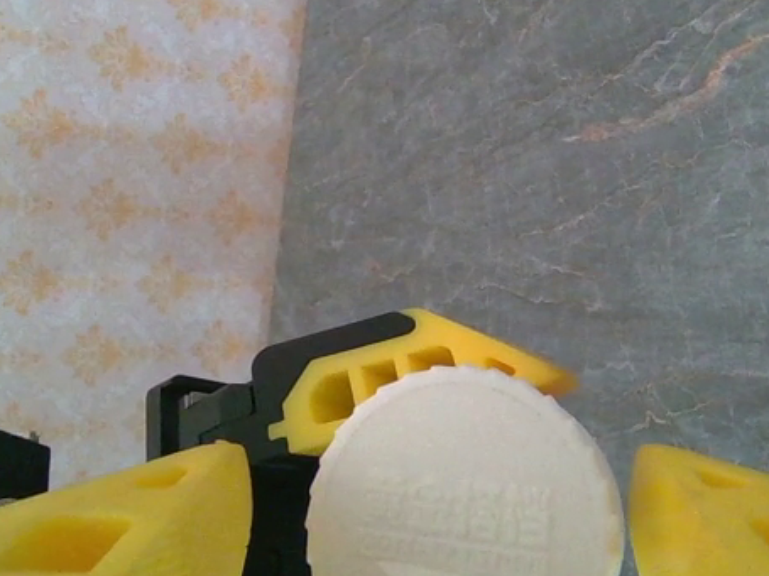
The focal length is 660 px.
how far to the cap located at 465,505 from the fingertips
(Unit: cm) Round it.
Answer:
1 centimetre
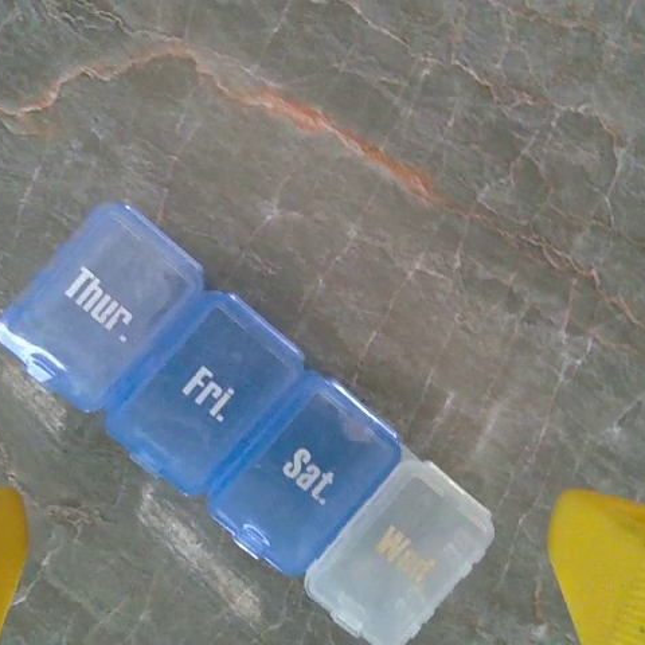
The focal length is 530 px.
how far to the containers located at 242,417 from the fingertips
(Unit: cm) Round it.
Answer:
3 centimetres
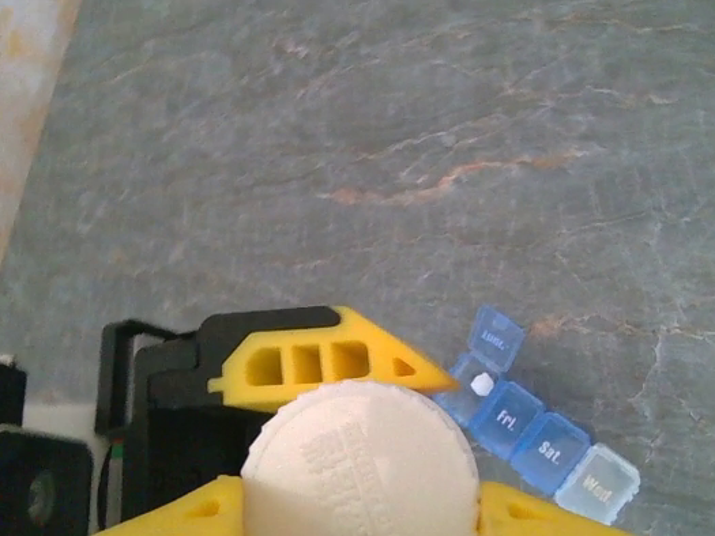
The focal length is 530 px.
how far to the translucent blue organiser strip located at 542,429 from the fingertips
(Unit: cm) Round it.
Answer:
22 centimetres
